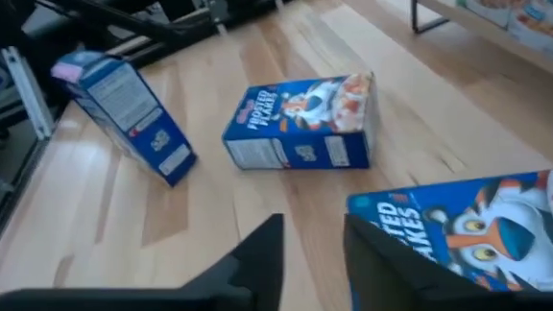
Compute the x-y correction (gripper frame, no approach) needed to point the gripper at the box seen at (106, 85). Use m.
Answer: It's 0.148 meters to the left and 0.036 meters up in the gripper's frame.
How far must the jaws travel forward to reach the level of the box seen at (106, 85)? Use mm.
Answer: It's 146 millimeters.
